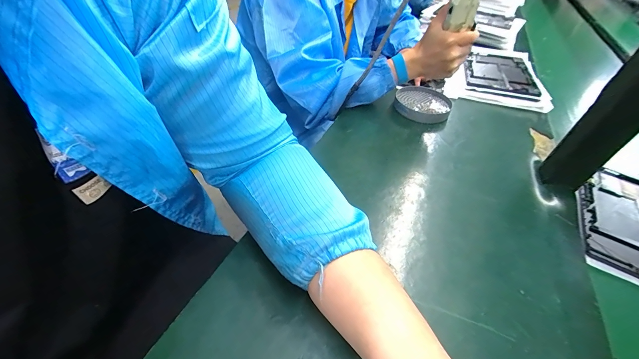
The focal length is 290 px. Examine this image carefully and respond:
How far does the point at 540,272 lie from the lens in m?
0.341

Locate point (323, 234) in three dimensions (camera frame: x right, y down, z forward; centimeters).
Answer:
(0.4, 5.0, 26.3)

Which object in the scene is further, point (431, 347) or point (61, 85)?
point (431, 347)

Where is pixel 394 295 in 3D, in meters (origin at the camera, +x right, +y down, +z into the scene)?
(0.062, 0.097, 0.243)

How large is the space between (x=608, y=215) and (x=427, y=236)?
29.2 centimetres

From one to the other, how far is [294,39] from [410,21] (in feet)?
1.400

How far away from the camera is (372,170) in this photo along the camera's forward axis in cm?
47.1

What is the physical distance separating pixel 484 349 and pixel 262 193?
0.868 feet

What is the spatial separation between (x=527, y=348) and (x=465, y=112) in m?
0.471

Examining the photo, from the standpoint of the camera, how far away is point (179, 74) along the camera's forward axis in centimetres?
23.9

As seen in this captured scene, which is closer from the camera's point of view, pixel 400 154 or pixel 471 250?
pixel 471 250

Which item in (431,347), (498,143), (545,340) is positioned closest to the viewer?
(431,347)

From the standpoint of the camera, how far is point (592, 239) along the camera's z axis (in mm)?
393

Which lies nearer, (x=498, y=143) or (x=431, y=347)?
(x=431, y=347)

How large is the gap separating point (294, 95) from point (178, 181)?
329 millimetres

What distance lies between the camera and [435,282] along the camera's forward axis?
32.7 centimetres

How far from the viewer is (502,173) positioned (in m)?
0.467

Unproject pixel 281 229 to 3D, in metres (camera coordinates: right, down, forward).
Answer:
(-0.037, 0.049, 0.283)

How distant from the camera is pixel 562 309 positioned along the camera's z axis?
310mm

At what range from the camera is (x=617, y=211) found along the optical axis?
43.6 centimetres

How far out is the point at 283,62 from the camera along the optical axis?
56.6 centimetres

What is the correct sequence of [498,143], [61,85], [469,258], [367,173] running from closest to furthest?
1. [61,85]
2. [469,258]
3. [367,173]
4. [498,143]

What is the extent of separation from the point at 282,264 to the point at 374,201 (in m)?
0.185
